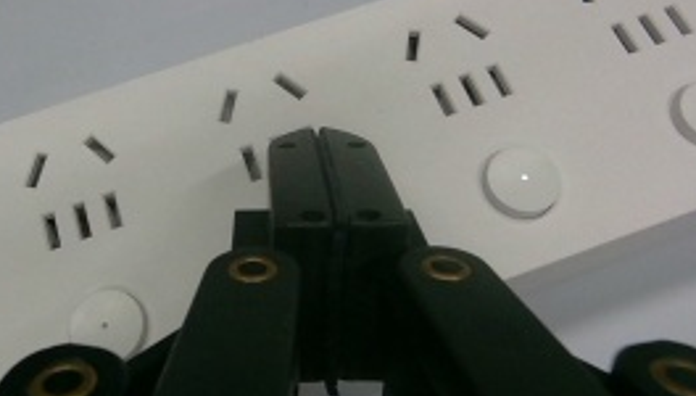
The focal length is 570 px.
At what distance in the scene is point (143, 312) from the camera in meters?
0.102

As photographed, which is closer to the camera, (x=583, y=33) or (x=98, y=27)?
(x=583, y=33)

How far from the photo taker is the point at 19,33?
160 millimetres

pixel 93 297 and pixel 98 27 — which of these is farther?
pixel 98 27

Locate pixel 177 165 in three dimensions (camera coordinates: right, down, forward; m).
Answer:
(-0.035, -0.007, 0.113)

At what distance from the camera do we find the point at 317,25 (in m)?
0.128

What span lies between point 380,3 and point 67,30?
96mm

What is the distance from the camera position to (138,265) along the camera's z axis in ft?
0.346

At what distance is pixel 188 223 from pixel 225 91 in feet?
0.099

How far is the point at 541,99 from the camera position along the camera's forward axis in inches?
4.88

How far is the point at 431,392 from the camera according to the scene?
6.7cm

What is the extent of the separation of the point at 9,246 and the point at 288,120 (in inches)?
2.42

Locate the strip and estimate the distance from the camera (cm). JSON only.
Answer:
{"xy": [402, 130], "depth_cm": 11.9}

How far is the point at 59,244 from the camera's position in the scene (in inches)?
4.25

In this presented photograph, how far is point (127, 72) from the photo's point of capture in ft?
0.513

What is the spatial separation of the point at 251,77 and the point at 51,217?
5.1cm

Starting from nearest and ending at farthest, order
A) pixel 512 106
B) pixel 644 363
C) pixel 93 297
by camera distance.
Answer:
1. pixel 644 363
2. pixel 93 297
3. pixel 512 106

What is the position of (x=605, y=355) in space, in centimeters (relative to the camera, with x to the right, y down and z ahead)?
(5.8, 3.6, 13.7)
